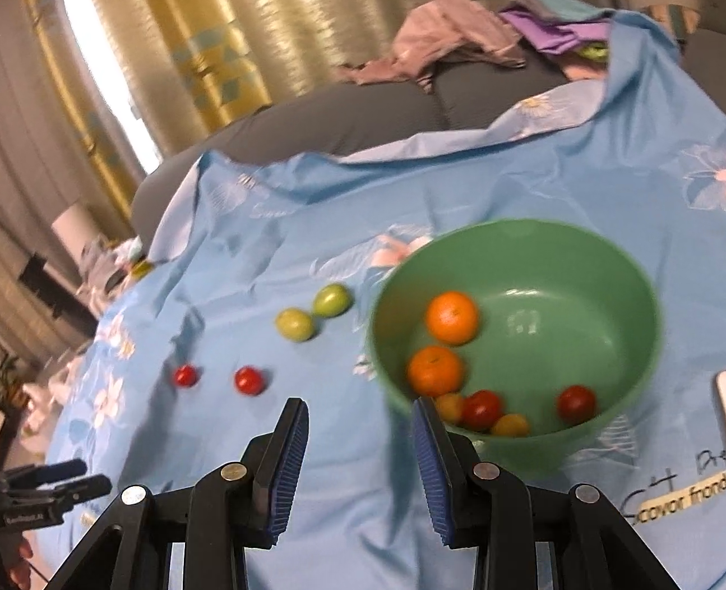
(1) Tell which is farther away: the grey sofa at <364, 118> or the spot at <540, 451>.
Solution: The more distant is the grey sofa at <364, 118>.
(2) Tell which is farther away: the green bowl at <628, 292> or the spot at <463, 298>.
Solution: The more distant is the spot at <463, 298>.
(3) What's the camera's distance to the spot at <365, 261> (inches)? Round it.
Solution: Depth: 16 inches.
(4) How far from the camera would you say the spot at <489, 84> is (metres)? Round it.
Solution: It's roughly 0.54 metres from the lens.
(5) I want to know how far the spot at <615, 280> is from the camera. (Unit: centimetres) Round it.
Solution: Approximately 21 centimetres.
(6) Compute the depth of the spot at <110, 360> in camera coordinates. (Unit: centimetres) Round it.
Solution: Roughly 46 centimetres from the viewpoint.
